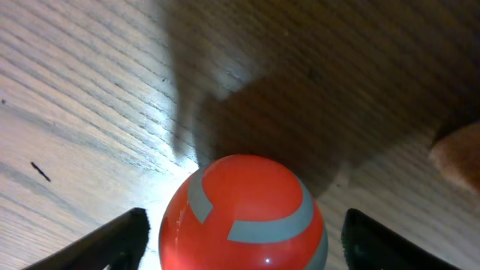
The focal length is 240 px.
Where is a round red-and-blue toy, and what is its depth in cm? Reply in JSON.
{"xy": [242, 222], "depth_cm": 6.7}
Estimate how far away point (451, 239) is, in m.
0.123
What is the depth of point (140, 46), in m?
0.090
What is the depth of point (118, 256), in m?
0.081
